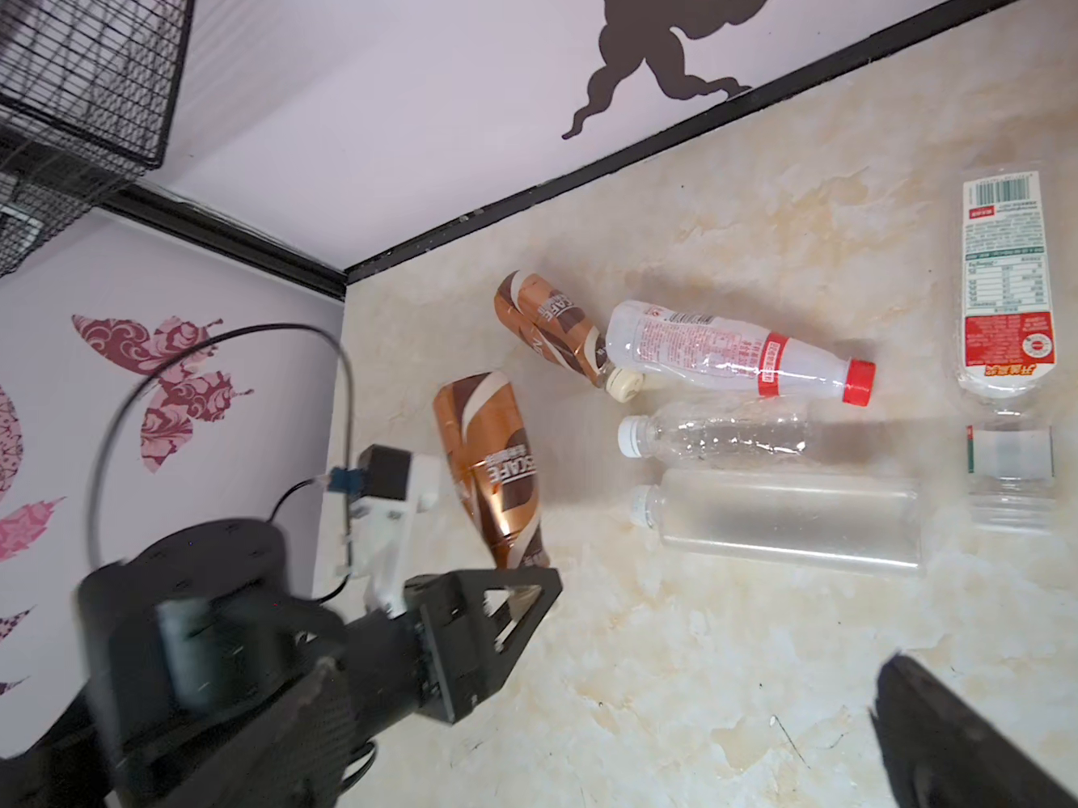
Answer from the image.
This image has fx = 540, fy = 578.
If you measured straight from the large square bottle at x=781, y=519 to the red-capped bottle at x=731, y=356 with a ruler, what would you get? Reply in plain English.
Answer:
Straight-line distance, the large square bottle at x=781, y=519 to the red-capped bottle at x=731, y=356: 11.5 cm.
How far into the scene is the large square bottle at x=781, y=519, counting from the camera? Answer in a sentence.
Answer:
The large square bottle at x=781, y=519 appears at a camera distance of 38.5 cm.
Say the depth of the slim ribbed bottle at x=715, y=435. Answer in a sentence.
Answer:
The z-distance from the camera to the slim ribbed bottle at x=715, y=435 is 43.2 cm.
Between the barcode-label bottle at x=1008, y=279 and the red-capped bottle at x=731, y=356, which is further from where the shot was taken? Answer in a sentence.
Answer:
Between the red-capped bottle at x=731, y=356 and the barcode-label bottle at x=1008, y=279, the greater distance from the camera belongs to the red-capped bottle.
